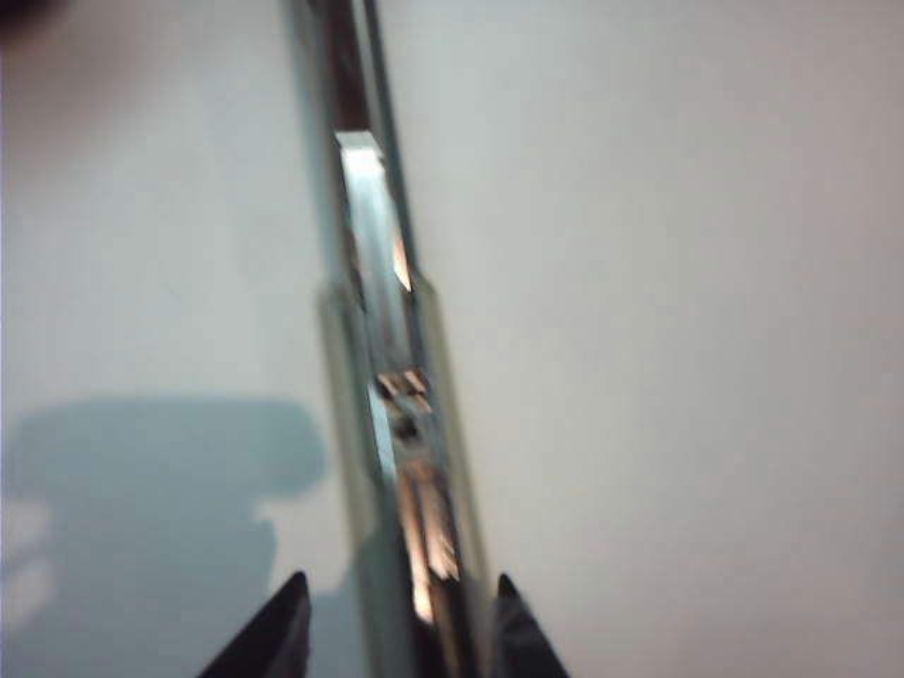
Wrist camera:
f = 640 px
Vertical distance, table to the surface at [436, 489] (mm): 28
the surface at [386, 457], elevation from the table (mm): 28
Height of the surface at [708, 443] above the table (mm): 0
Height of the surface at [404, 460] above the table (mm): 28
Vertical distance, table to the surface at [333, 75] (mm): 32
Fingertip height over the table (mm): 95
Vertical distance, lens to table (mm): 196
